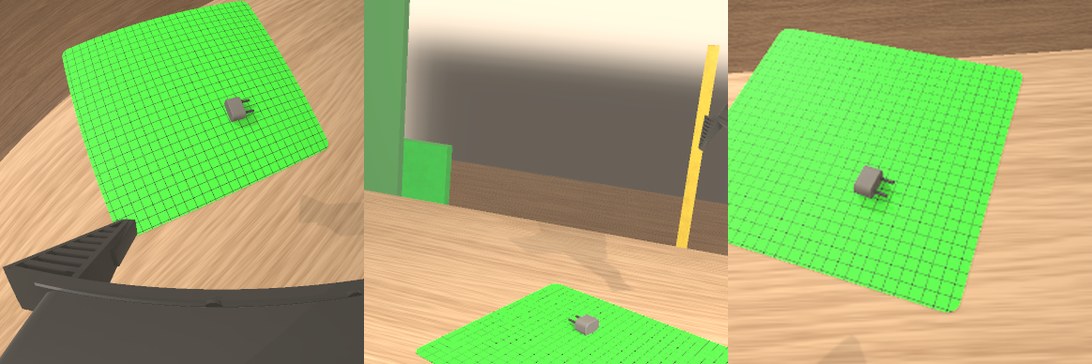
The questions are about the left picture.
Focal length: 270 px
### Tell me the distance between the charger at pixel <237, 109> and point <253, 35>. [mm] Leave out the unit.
178

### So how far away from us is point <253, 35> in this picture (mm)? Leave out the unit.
440

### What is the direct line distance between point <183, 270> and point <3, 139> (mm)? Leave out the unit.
1340

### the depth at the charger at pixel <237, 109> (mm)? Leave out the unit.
393

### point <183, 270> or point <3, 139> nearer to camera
point <183, 270>

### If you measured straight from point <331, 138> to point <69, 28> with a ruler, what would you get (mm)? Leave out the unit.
1577

